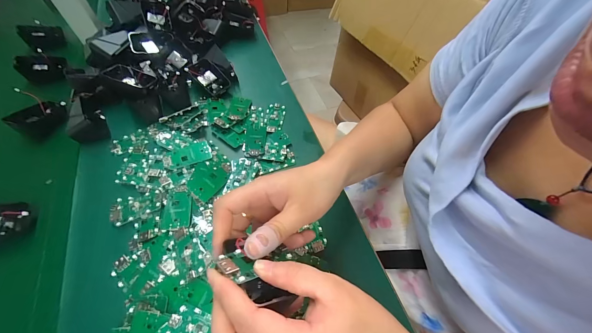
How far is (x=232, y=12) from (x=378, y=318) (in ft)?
1.961

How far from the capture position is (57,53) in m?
0.537

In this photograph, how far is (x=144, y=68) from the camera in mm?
435

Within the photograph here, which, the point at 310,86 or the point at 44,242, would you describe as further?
the point at 310,86

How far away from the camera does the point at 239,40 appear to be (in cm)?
53.8

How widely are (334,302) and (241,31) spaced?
54.3 cm

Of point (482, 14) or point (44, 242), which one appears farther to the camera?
point (44, 242)

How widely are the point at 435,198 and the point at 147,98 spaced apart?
407mm

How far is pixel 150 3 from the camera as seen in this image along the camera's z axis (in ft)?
1.533

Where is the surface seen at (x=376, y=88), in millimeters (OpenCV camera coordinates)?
(214, -209, 669)

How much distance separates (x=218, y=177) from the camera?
1.119 ft

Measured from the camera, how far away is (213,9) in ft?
1.799

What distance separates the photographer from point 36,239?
12.60 inches

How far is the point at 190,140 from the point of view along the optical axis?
1.249 ft

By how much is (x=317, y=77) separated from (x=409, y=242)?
153.6 centimetres

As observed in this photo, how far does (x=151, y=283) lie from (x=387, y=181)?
32.8 centimetres

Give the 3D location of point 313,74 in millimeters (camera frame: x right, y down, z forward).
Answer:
(119, -629, 1713)

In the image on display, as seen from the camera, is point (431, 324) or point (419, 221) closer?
point (419, 221)

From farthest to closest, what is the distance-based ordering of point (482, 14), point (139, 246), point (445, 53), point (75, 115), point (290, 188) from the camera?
point (75, 115), point (139, 246), point (445, 53), point (482, 14), point (290, 188)

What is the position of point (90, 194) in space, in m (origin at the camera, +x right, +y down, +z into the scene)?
(-0.295, 0.040, 0.361)

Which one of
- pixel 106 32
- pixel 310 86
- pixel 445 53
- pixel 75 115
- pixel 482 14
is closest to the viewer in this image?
pixel 482 14

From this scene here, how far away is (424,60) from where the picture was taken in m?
0.518

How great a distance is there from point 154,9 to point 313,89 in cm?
124.9
